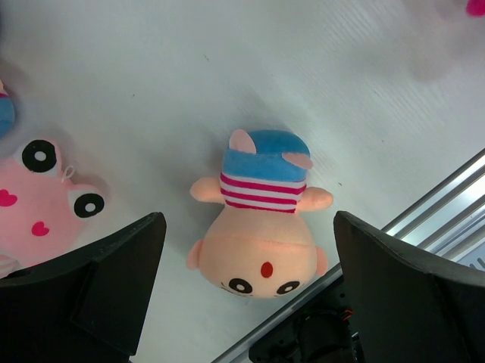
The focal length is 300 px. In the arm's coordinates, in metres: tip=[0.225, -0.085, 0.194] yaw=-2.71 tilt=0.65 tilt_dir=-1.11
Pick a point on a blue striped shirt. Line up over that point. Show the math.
Blue striped shirt: at (261, 193)
Where the gripper would land: (252, 175)
Offset right in the picture ~ 0.008 m
Offset up in the picture ~ -0.016 m
Picture right, in the arm's axes = (cos(yaw), sin(yaw)) = (cos(-2.71), sin(-2.71)) = (-0.908, -0.418)
Picture up, in the arm's axes = (-sin(yaw), cos(yaw)) = (0.418, -0.908)
Move = offset right * picture right + offset up * picture up = 0.008 * (-0.908, -0.418) + (-0.016) * (0.418, -0.908) = (-0.014, 0.011) m
Target = tip + move = (0.225, -0.085) + (-0.014, 0.011) = (0.211, -0.074) m
Distance to move = sqrt((-0.014)**2 + 0.011**2) = 0.018 m
Lined up before the move (within 0.02 m)? 0.018 < 0.02, so yes
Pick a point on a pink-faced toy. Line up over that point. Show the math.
Pink-faced toy: at (37, 200)
Where the gripper would land: (252, 175)
Offset right in the picture ~ -0.199 m
Offset up in the picture ~ -0.023 m
Picture right, in the arm's axes = (cos(yaw), sin(yaw)) = (cos(-2.71), sin(-2.71)) = (-0.908, -0.418)
Picture up, in the arm's axes = (-sin(yaw), cos(yaw)) = (0.418, -0.908)
Move = offset right * picture right + offset up * picture up = -0.199 * (-0.908, -0.418) + (-0.023) * (0.418, -0.908) = (0.171, 0.104) m
Target = tip + move = (0.225, -0.085) + (0.171, 0.104) = (0.396, 0.019) m
Distance to move = sqrt(0.171**2 + 0.104**2) = 0.200 m
Lined up before the move (within 0.02 m)? 0.200 >= 0.02, so no
